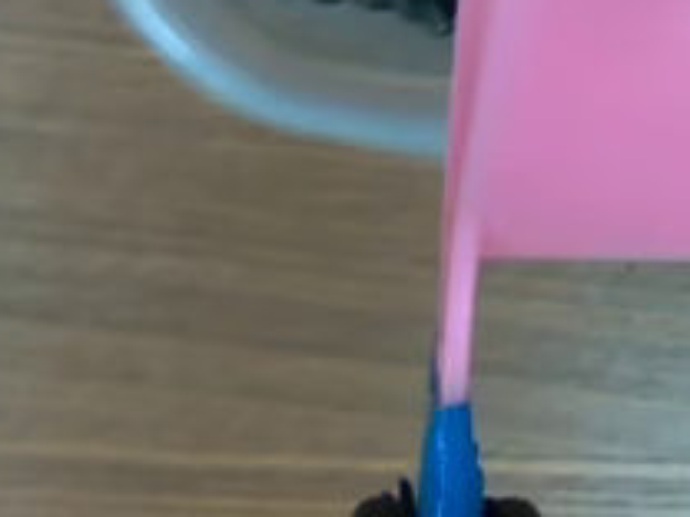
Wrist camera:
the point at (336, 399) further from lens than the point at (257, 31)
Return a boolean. True
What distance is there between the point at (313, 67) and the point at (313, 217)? 83 mm
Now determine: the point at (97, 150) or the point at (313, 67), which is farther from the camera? The point at (97, 150)
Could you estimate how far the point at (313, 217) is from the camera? 240 mm
